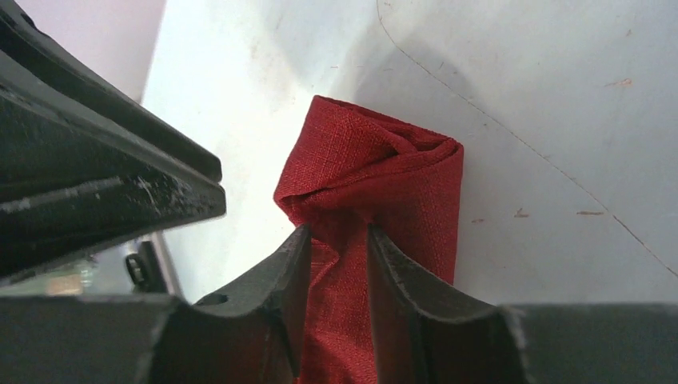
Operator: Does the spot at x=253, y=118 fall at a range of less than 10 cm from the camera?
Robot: no
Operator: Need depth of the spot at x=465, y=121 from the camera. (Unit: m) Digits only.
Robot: 0.128
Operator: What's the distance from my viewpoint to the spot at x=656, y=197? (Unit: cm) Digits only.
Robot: 9.2
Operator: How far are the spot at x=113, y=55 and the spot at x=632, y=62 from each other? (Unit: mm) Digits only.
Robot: 506
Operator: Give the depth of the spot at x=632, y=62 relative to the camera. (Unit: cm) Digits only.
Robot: 9.4
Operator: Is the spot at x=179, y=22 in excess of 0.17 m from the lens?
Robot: yes
